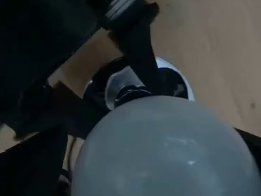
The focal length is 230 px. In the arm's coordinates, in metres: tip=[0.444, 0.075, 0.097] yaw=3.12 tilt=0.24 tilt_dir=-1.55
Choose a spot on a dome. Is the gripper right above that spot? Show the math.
Dome: pixel (164, 157)
Spot straight below the gripper: (142, 130)
Offset right in the picture ≈ 0.003 m
Offset up in the picture ≈ 0.004 m
Picture right, in the arm's axes = (cos(yaw), sin(yaw)) = (cos(3.12), sin(3.12)) = (-1.000, 0.022)
Picture up, in the arm's axes = (-sin(yaw), cos(yaw)) = (-0.022, -1.000)
Move = offset right * picture right + offset up * picture up = 0.003 * (-1.000, 0.022) + 0.004 * (-0.022, -1.000) = (-0.003, -0.004) m
Goal = tip + move = (0.444, 0.075) + (-0.003, -0.004) = (0.441, 0.071) m
Length of the move = sqrt((-0.003)^2 + (-0.004)^2) = 0.005 m
Lined up (within 0.02 m)? 0.005 < 0.02, so yes
